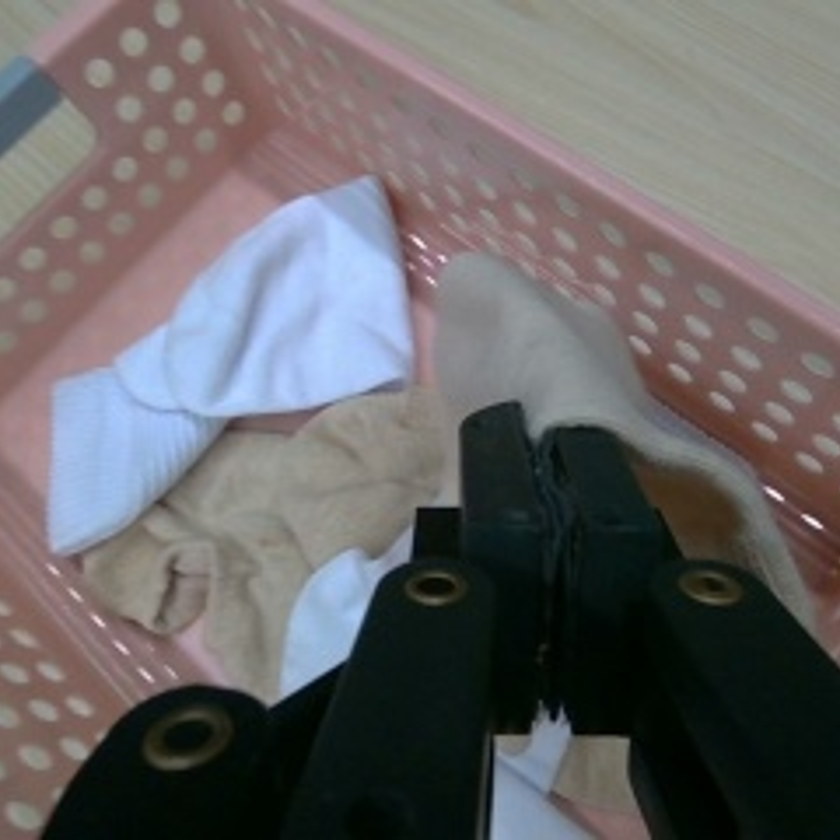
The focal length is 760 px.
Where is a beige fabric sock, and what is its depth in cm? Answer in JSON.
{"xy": [285, 498], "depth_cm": 24.3}
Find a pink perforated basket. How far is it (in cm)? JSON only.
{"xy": [246, 103], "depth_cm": 29.1}
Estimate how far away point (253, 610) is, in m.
0.233
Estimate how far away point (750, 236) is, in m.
0.268
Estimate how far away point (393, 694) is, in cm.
5.8
